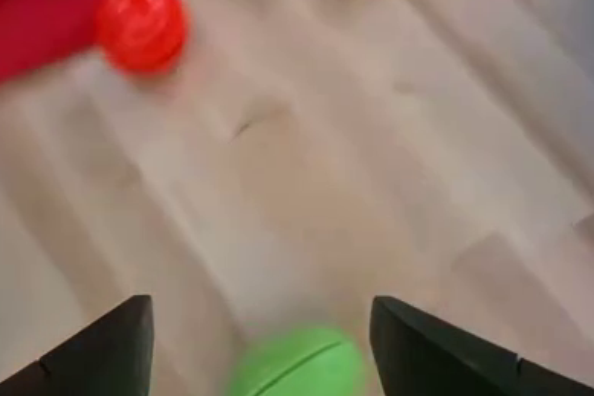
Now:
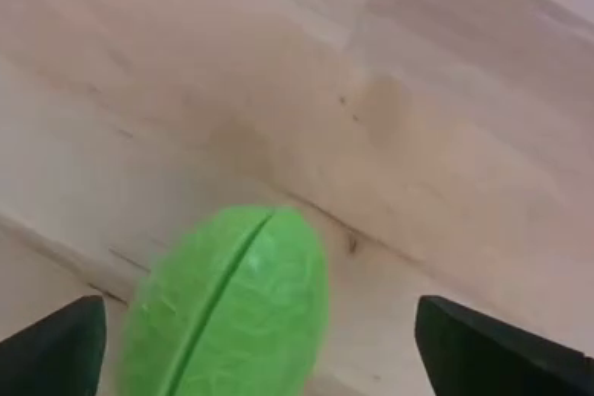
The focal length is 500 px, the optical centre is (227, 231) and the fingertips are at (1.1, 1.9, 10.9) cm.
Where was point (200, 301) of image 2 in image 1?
[283, 367]
